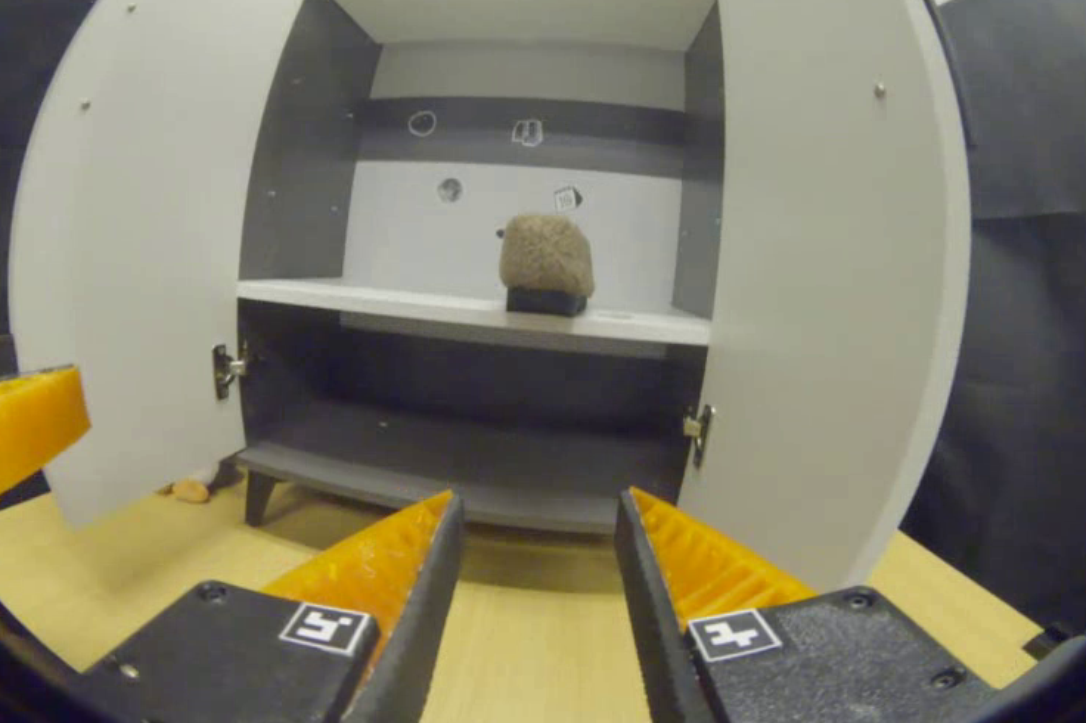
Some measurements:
Does the plush toy have a width larger than 20 centimetres? Write 1 for yes and 0 for no.
0
